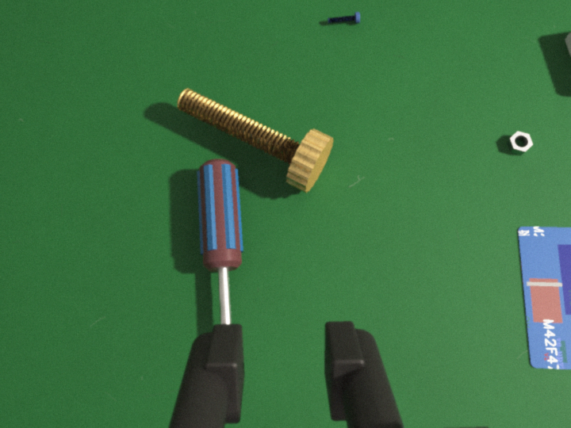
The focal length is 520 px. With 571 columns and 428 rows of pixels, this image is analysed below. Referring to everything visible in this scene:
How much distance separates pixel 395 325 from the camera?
31.4 cm

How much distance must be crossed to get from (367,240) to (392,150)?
0.213ft

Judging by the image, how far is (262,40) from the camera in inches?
14.73

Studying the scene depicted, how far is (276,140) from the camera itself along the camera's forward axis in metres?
0.323

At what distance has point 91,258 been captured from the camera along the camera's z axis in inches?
13.13

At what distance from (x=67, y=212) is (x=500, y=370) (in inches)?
11.40

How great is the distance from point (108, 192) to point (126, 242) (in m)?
0.037

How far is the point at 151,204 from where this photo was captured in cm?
34.2

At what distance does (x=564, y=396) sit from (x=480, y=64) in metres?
0.221

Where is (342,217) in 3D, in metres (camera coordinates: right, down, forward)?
(0.037, 0.002, 0.334)

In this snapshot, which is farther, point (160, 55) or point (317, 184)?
point (160, 55)

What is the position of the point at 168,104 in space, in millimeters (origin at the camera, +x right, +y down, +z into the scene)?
(-82, -77, 363)

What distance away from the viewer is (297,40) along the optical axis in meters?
0.373

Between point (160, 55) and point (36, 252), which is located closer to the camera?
point (36, 252)

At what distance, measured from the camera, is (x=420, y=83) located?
0.359 metres

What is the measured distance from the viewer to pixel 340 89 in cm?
36.0
